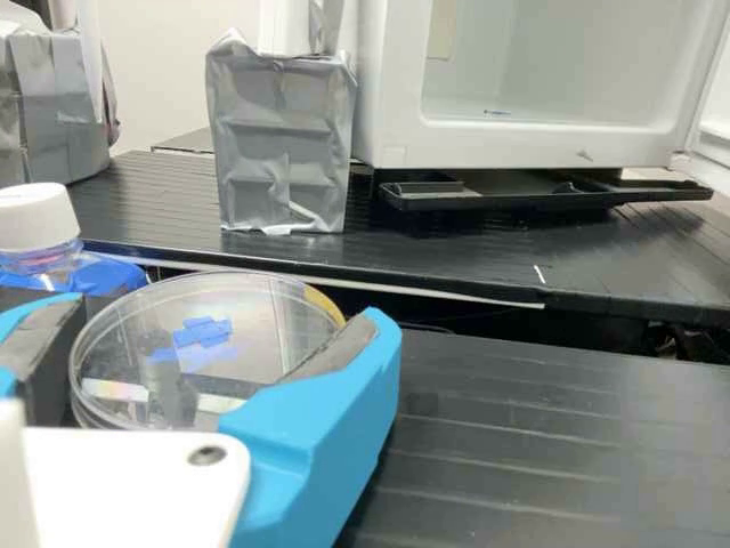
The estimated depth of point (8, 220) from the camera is 0.245 m.
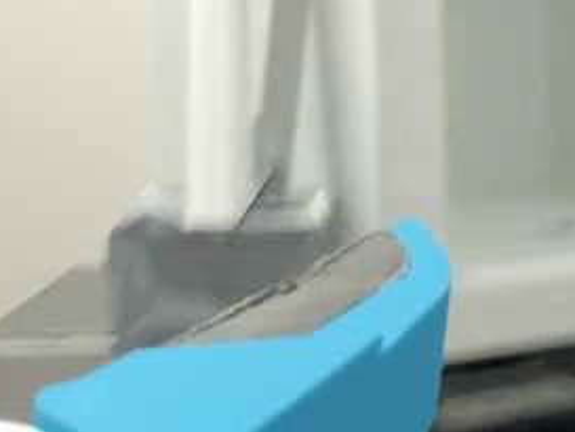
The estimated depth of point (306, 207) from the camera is 0.372 m.
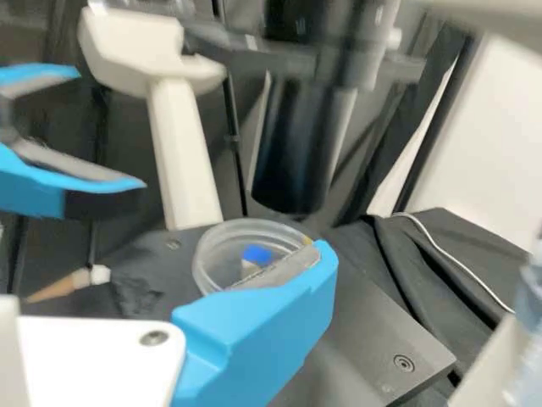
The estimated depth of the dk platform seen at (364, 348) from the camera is 0.235 m.
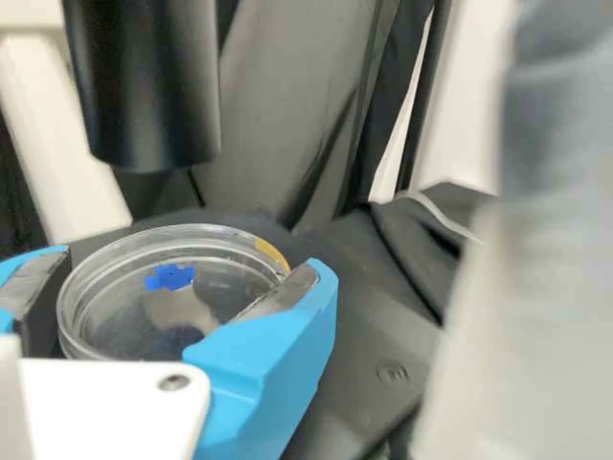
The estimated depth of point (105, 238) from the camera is 0.233 m.
